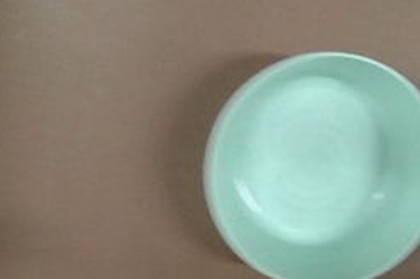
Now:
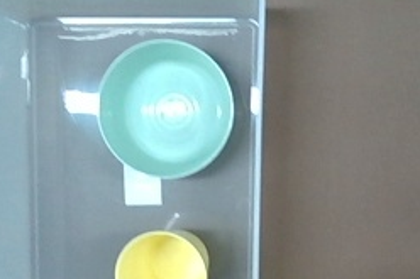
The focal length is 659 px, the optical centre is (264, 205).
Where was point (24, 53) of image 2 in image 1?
out of view
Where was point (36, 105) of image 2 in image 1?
out of view
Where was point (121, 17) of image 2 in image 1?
out of view
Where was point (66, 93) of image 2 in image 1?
out of view
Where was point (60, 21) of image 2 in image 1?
out of view
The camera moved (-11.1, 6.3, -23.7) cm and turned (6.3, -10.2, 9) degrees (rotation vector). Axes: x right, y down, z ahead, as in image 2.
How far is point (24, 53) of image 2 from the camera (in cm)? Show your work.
In image 1: out of view, so can't triangulate
Depth ≈ 61.1 cm
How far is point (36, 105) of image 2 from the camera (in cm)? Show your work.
In image 1: out of view, so can't triangulate
Depth ≈ 62.1 cm
